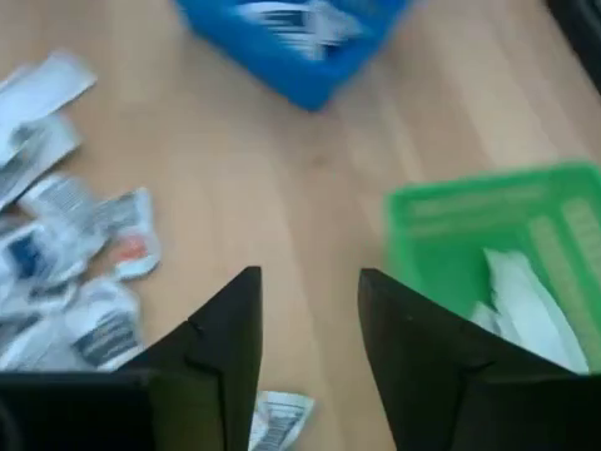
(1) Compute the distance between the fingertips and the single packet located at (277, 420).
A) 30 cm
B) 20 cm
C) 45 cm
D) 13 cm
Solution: D
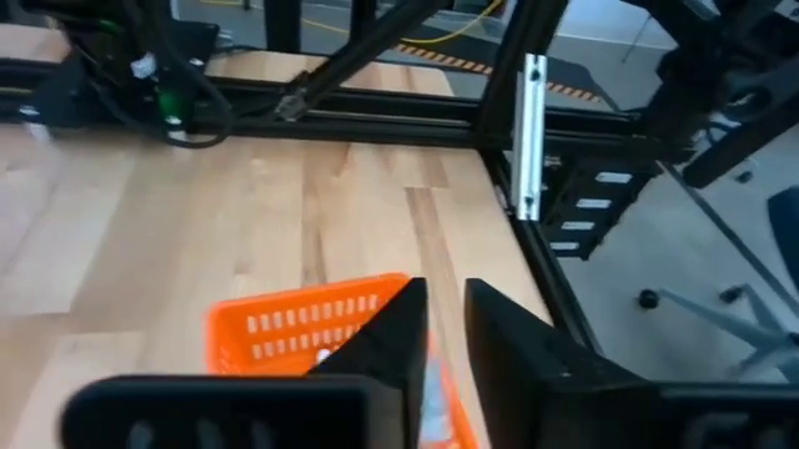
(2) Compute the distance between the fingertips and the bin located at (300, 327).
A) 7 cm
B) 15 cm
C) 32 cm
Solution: B
